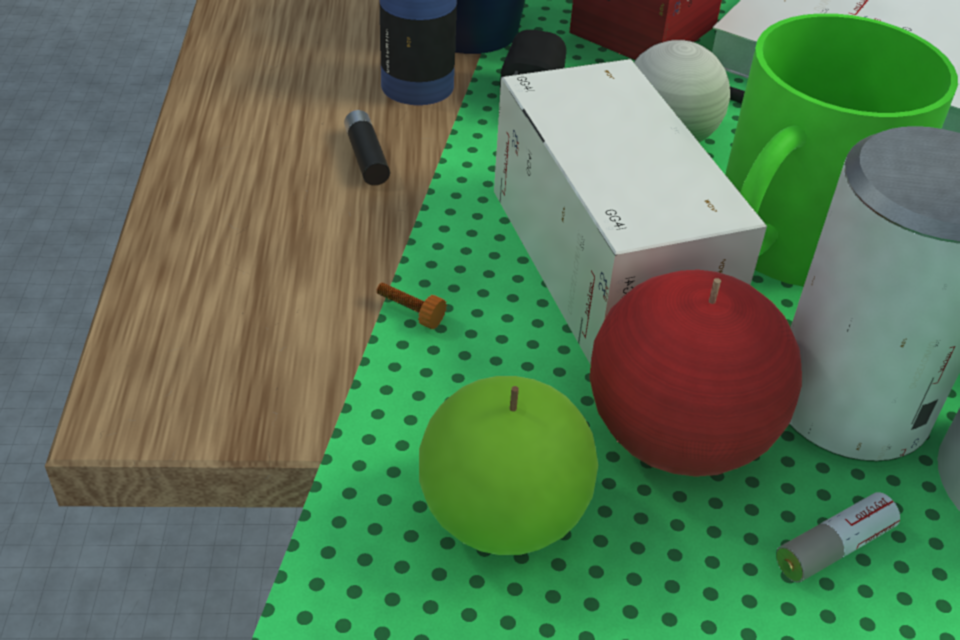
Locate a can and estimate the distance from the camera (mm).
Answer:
(883, 299), 393 mm

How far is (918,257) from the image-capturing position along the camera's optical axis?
37.6 centimetres

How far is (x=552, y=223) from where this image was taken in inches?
19.49

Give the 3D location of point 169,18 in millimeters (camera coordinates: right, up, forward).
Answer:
(-697, 677, 2494)

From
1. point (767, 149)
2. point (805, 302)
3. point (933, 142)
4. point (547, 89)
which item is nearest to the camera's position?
point (933, 142)

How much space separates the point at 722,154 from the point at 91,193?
1653mm

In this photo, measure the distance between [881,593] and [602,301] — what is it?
0.501ft

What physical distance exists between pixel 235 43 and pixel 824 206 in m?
0.365

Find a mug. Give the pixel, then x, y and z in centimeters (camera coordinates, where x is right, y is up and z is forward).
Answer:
[821, 130], at (14.5, 8.1, 47.3)

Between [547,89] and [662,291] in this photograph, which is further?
[547,89]

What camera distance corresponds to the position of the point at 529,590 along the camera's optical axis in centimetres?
40.0

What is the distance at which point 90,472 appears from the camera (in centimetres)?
43.7

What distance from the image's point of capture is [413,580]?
1.315 ft

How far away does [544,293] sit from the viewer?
517 mm

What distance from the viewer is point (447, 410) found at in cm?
39.2

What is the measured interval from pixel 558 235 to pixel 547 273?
0.029 meters

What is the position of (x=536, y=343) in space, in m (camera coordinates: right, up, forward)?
(0.025, -0.010, 0.492)

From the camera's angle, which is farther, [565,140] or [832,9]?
[832,9]

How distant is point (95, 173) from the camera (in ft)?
6.779
